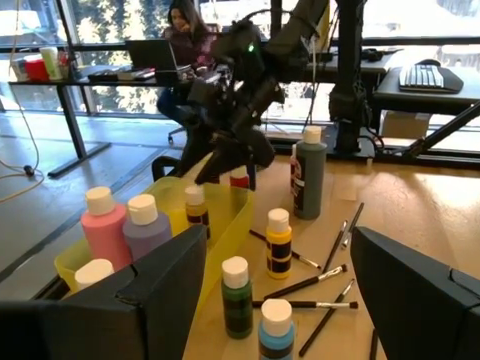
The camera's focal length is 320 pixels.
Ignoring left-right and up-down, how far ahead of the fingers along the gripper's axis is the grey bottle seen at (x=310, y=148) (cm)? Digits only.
40.9
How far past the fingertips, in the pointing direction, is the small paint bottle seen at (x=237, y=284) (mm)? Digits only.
183
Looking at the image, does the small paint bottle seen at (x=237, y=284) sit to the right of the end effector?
Nope
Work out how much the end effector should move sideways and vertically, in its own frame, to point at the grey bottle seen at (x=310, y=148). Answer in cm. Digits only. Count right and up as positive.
[8.8, -6.9]
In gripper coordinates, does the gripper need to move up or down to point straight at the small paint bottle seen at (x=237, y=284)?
down
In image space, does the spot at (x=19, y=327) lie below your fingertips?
Yep
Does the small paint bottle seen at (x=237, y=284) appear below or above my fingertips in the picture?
Below
